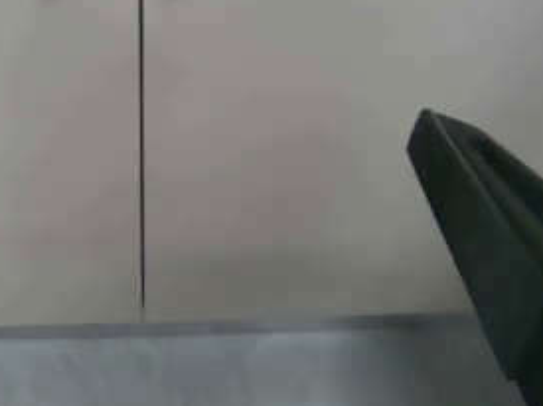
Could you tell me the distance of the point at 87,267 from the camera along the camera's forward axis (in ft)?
2.104

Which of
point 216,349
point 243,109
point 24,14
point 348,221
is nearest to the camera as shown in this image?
point 24,14

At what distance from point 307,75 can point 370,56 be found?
0.048 metres

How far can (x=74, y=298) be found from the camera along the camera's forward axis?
26.78 inches

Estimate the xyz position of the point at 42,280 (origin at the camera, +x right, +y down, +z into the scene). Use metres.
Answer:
(-0.239, 0.083, 0.647)

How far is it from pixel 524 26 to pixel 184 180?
28.9 centimetres

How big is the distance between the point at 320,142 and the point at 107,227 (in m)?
0.213

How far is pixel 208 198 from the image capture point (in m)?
0.595

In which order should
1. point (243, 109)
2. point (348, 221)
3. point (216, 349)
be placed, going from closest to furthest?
point (243, 109)
point (348, 221)
point (216, 349)

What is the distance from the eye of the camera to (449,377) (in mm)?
900

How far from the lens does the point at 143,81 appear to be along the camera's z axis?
1.570 ft

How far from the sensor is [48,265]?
62.9 cm

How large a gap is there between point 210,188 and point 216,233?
2.71 inches

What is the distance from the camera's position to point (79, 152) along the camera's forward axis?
52.0 centimetres

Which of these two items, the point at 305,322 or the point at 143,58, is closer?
the point at 143,58

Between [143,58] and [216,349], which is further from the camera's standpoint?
[216,349]

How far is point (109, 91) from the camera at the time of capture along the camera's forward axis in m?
0.478

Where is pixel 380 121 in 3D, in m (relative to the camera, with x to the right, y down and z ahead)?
(0.087, -0.069, 0.561)

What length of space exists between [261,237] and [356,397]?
31.2 centimetres

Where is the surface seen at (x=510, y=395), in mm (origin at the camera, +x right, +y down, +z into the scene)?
(291, 240, 898)

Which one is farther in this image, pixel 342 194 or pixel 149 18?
pixel 342 194

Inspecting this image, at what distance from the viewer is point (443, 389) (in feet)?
2.908

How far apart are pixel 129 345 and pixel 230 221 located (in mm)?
312
